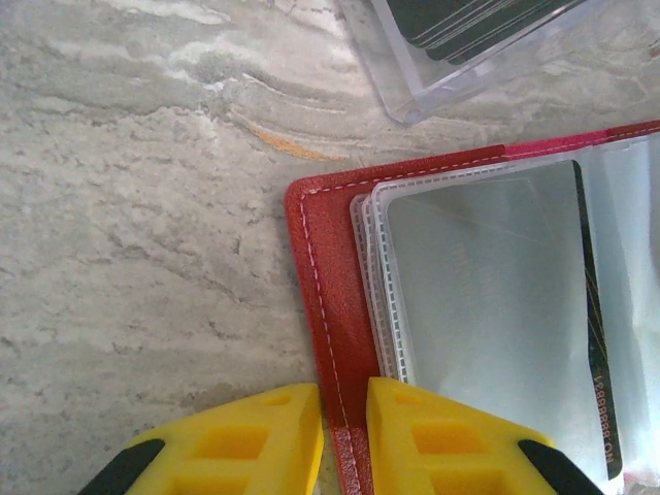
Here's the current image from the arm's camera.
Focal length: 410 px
What's the distance between the gripper's fingertips and the card holder located at (328,258)? Answer: 3.3 cm.
